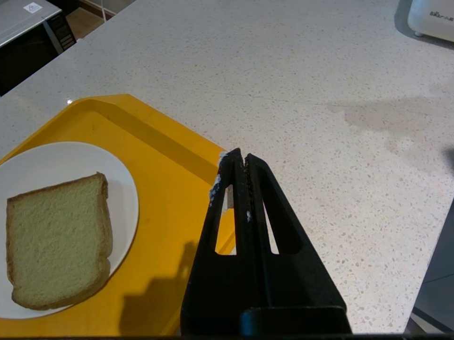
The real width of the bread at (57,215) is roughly 10.9 centimeters.
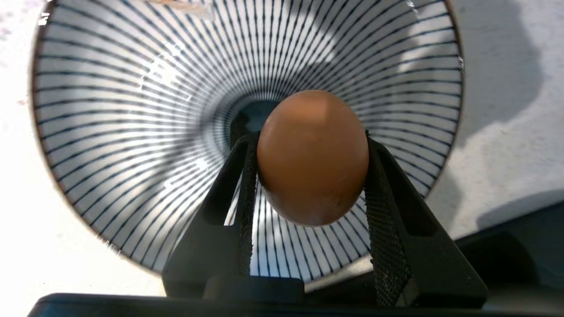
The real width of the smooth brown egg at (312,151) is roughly 4.2 centimeters.
